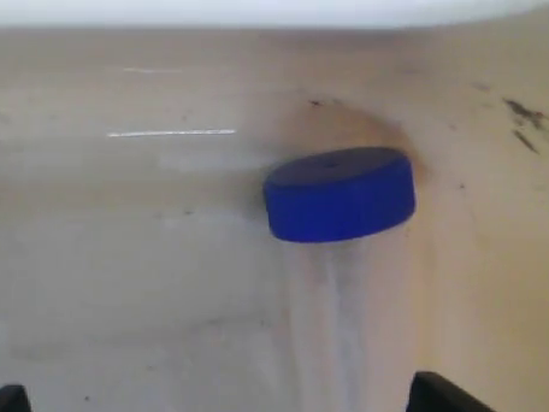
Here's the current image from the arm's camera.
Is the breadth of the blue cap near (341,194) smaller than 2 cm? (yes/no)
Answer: No.
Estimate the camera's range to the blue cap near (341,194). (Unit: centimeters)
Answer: 12.1 cm.
